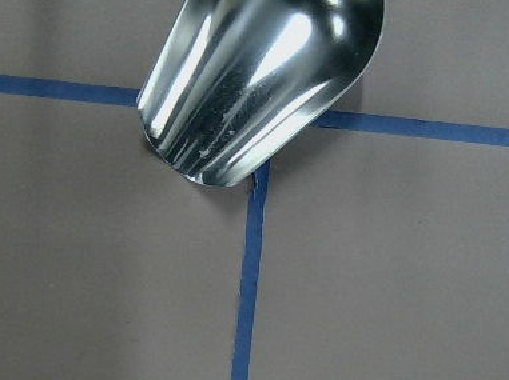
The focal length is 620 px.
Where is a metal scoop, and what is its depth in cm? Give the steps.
Location: (263, 58)
Opposite edges: (181, 10), (343, 95)
Apparent span = √((343 − 181)² + (95 − 10)²) = 183 px
True span ≈ 9.7 cm
Distance = focal length × true span ÷ apparent span = 620 × 9.7 ÷ 183 = 32.9 cm
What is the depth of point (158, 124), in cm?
34.2
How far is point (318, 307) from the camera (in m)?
0.363
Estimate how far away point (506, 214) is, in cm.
36.4
